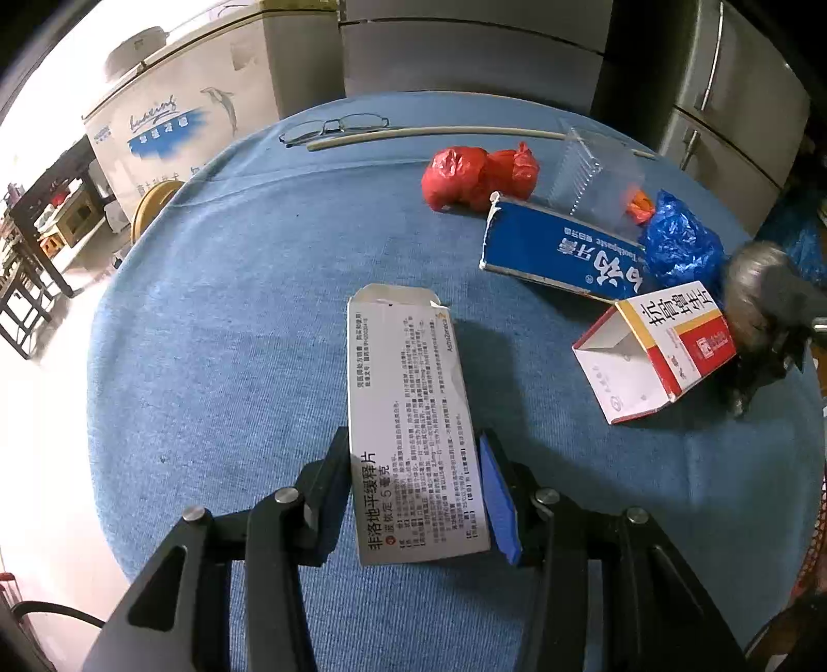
Any idea how wide the long white medicine box is? Answer in cm.
Width-wise, the long white medicine box comes in at 4.5 cm.
Give a pixel on a knotted red bag, and its distance along the optical axis in cm.
column 476, row 176, 17.6 cm
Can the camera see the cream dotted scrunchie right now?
no
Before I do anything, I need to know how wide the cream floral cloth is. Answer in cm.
I can't find the cream floral cloth in this picture.
Give the pixel coordinates of a blue toothpaste box.
column 561, row 248
